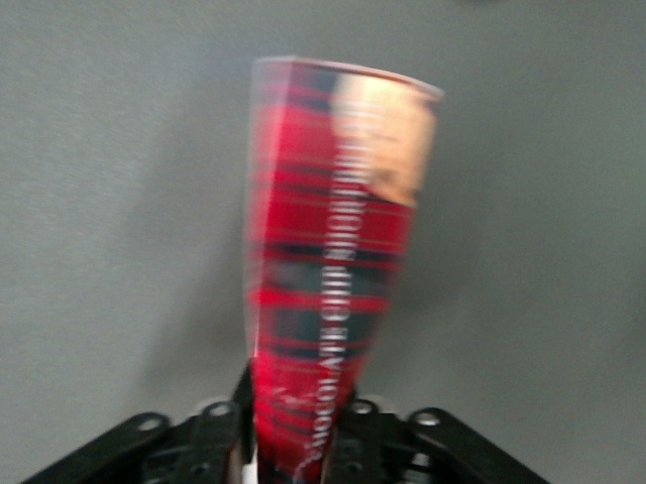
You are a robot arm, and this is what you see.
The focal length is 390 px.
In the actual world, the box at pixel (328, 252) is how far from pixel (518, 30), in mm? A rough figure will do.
168 millimeters
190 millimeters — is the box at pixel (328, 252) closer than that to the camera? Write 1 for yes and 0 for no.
1
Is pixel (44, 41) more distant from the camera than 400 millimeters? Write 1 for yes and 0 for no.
0
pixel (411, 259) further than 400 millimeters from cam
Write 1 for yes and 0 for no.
0
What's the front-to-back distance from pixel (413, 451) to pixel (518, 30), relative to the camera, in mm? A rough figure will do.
94 millimeters
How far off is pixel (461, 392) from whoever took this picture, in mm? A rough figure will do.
230 millimeters
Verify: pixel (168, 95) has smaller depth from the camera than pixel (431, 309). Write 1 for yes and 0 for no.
1
